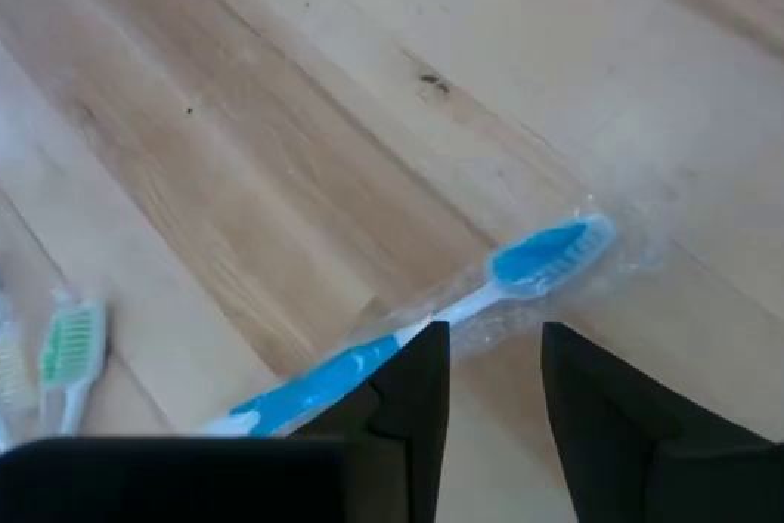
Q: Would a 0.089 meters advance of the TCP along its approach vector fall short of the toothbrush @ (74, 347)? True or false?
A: False.
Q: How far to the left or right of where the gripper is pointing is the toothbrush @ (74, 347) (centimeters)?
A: left by 14.9
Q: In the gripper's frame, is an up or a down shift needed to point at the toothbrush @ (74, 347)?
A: down
